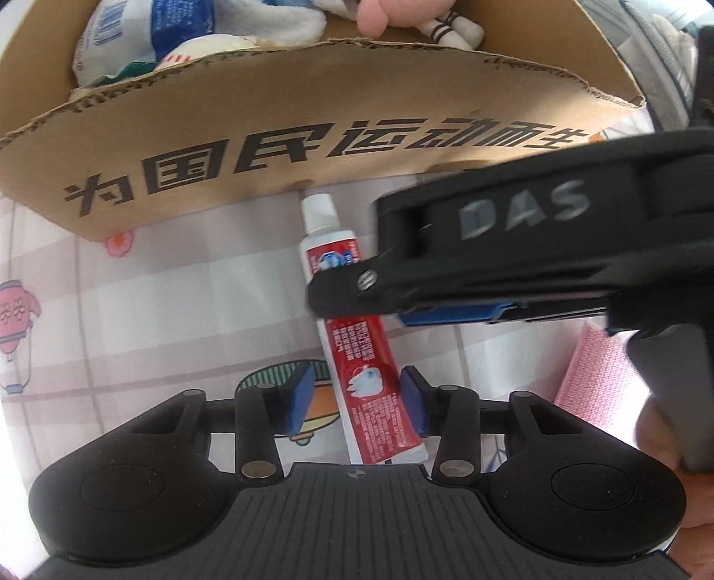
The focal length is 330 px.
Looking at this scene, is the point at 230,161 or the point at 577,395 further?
the point at 577,395

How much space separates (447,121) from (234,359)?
149mm

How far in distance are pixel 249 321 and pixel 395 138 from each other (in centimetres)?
11.1

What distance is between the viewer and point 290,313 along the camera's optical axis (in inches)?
6.52

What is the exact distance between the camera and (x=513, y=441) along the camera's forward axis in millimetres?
77

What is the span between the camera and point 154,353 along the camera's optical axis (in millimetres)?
147

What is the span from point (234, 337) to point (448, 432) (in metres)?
0.118

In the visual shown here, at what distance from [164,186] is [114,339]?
0.088 meters

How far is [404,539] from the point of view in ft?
0.144

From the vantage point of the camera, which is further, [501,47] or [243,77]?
[501,47]

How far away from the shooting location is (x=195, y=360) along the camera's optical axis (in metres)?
0.152

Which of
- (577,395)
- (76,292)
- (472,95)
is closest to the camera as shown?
(472,95)

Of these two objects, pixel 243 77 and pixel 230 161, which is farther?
pixel 230 161

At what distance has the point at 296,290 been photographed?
16.8 centimetres

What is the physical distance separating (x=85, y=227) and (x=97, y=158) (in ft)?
0.214

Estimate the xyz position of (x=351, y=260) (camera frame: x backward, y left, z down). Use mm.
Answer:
(-149, 4, -16)

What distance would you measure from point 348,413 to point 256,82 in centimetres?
13.6

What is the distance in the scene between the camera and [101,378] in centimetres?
13.8

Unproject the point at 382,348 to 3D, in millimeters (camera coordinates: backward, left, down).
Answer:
(-151, -10, 23)

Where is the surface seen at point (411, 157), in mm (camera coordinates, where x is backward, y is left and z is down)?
(-164, -27, -73)

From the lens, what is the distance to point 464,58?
3.21 inches

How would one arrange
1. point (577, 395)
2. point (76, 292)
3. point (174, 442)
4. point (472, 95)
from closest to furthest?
point (174, 442)
point (472, 95)
point (76, 292)
point (577, 395)

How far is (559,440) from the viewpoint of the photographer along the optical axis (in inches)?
2.57
